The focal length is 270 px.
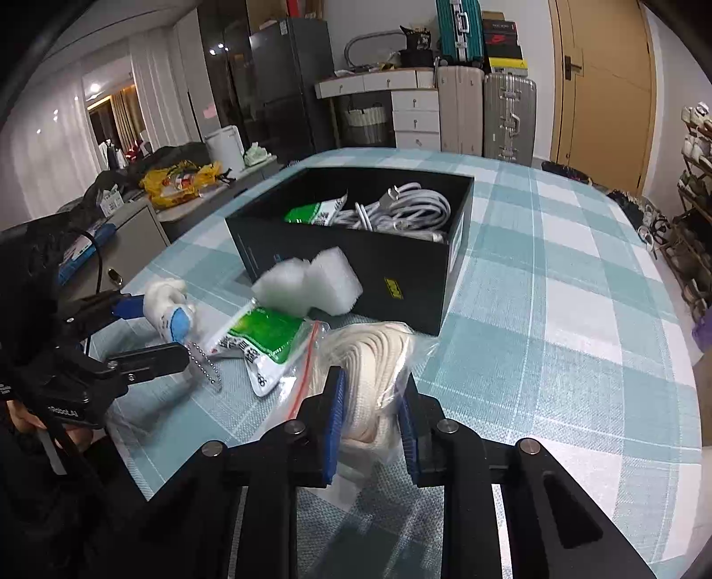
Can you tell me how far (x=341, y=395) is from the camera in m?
0.10

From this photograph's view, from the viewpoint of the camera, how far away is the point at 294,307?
7.45 inches

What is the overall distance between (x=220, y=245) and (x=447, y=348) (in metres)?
0.31

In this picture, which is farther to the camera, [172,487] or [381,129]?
[381,129]

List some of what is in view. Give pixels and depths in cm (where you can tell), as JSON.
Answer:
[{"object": "bead chain", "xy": [206, 360]}, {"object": "toy", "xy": [171, 307], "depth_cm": 13.8}, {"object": "cream rope coil", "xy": [369, 356]}]

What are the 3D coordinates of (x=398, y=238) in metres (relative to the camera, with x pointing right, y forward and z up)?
(0.015, 0.142, 0.037)

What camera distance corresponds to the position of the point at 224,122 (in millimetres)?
2233

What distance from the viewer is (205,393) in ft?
0.55

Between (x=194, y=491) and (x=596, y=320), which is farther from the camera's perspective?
(x=596, y=320)

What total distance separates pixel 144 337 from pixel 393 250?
0.863ft

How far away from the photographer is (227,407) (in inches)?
6.22

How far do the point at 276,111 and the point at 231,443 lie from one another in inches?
103.53

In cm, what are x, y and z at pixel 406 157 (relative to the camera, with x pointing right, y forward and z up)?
(7.6, 49.5, 30.9)

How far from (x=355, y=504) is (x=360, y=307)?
13.1 cm

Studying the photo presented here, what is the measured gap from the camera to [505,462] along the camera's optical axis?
6.4cm

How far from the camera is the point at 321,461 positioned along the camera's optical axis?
0.07 m

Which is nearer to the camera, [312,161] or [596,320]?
[596,320]

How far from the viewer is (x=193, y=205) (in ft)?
2.56
